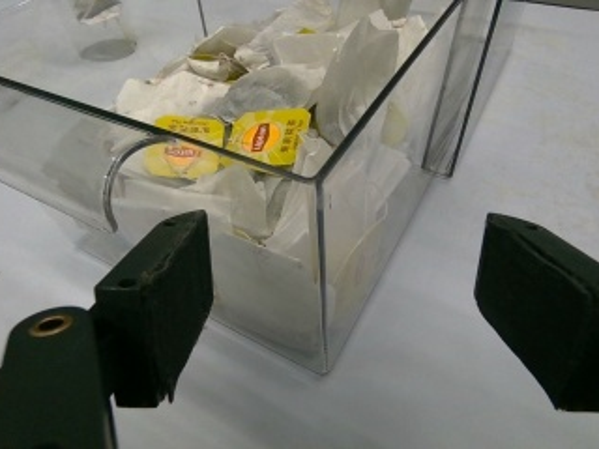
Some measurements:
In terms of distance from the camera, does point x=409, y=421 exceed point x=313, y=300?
Yes.

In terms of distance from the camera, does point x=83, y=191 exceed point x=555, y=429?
No.

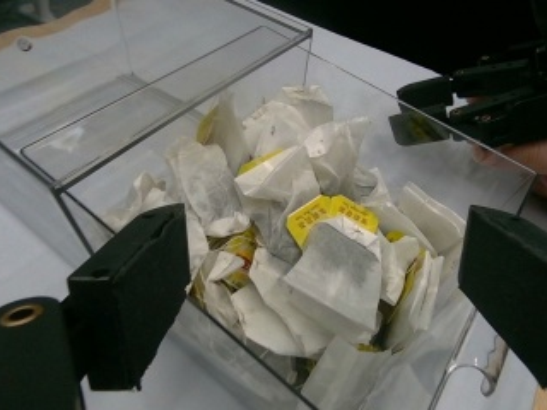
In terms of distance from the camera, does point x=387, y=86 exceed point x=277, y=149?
Yes.

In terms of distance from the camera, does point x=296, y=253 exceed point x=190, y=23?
No.

